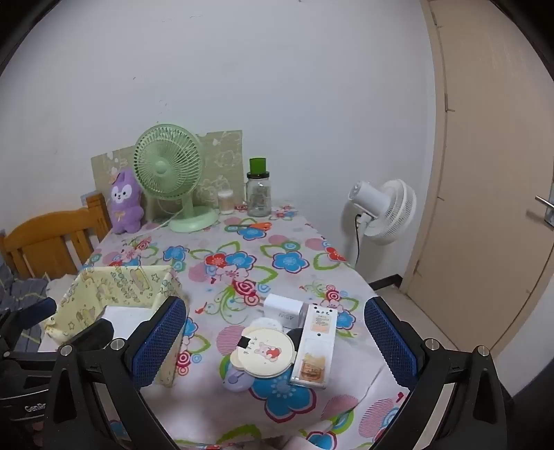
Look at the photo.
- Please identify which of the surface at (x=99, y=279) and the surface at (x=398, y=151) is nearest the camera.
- the surface at (x=99, y=279)
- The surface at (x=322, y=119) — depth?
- 0.728 meters
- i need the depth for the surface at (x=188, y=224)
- 0.604 meters
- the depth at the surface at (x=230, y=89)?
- 0.595 meters
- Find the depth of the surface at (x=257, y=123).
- 0.680 meters
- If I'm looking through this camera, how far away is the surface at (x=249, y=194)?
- 0.670 meters
